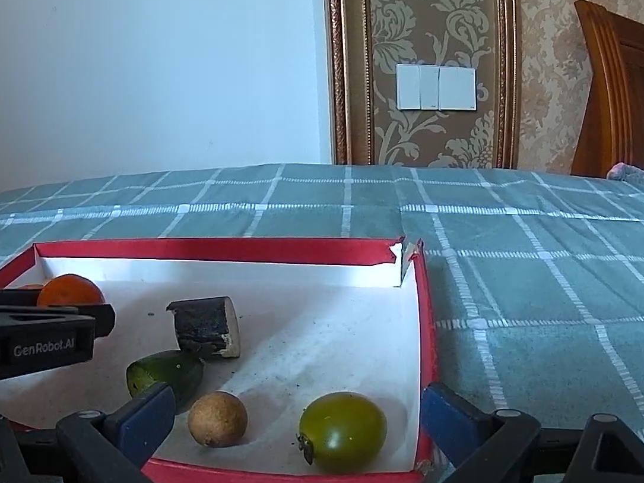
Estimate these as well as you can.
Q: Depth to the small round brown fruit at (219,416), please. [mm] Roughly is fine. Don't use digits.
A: one hundred eighty-five millimetres
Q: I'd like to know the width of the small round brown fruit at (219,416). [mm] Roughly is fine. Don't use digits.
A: twenty-seven millimetres
